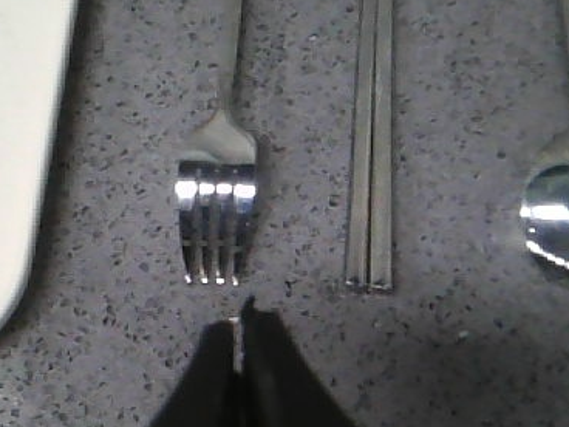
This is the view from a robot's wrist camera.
### need distance the point at (302, 115) to the fork @ (221, 121)
Approximately 1.2 inches

### What distance separates the point at (223, 36) from the camera?
Approximately 10.3 inches

### how far away is the fork @ (221, 121) from the camera in this shot
Approximately 9.2 inches

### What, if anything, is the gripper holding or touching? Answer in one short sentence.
The gripper does not appear to be holding anything.

### Checking: how far is the point at (396, 406) from my camera right now?
Approximately 8.6 inches

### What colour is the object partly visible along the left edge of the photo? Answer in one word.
White

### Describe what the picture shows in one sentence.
A fork, a pair of metal chopsticks and part of a spoon lie on a speckled grey surface, with the edge of a white object at the left and a dark, blurry gripper at the bottom.

